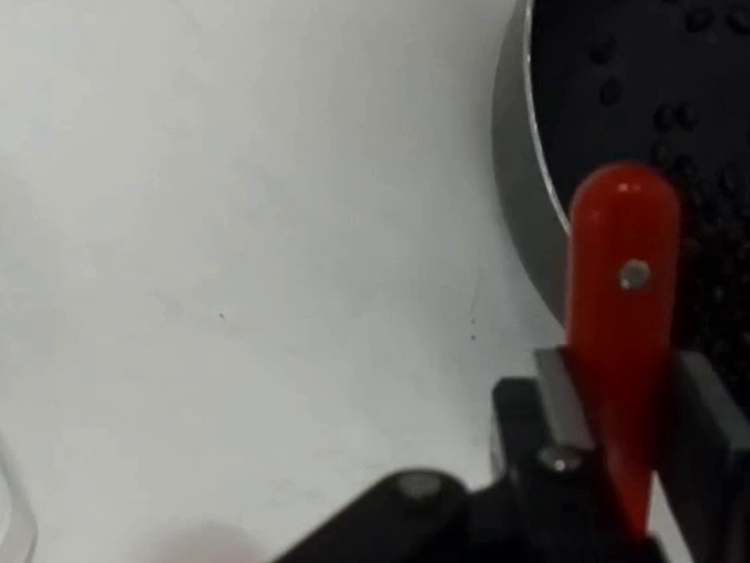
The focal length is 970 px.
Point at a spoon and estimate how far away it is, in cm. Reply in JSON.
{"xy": [621, 246], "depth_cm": 15.6}
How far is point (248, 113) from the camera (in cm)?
40.2
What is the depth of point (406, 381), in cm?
39.2
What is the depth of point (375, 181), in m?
0.40
